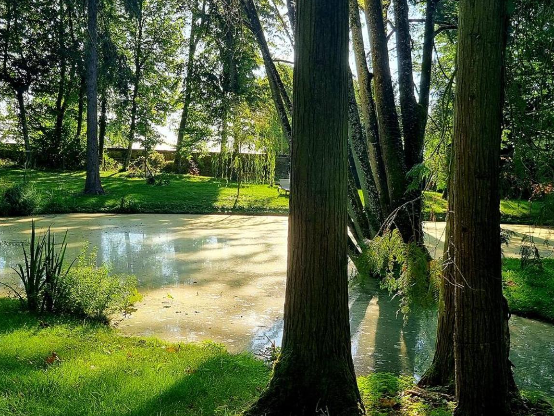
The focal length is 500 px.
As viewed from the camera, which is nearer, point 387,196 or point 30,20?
point 387,196

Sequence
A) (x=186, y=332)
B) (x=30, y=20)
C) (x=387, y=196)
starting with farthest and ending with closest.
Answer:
(x=30, y=20)
(x=387, y=196)
(x=186, y=332)

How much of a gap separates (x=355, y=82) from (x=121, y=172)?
64.5ft

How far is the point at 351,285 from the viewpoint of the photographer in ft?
25.6

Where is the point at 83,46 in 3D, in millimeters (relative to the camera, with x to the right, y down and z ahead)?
(-8478, -7098, 22681)

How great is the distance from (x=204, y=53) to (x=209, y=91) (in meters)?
2.05

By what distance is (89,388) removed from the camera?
3.31m

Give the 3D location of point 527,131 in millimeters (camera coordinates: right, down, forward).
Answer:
(1369, -420, 2662)

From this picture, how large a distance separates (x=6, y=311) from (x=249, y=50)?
4448 mm

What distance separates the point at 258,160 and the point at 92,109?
6084mm

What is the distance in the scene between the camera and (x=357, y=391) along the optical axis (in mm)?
2895

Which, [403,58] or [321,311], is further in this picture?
[403,58]

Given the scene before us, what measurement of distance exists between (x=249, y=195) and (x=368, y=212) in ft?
43.9

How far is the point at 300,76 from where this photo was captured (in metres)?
2.86

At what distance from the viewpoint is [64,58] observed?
2667 cm

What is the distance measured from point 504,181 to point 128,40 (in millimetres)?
28702

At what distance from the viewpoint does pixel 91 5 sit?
51.8 feet

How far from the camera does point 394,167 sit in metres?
6.72

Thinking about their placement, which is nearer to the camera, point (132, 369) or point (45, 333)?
point (132, 369)

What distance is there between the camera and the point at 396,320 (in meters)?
5.91

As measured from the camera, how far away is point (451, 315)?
10.3 feet

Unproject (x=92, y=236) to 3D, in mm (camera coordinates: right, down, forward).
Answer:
(-3967, 618, 11020)

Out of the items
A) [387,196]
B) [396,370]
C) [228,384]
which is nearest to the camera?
[228,384]
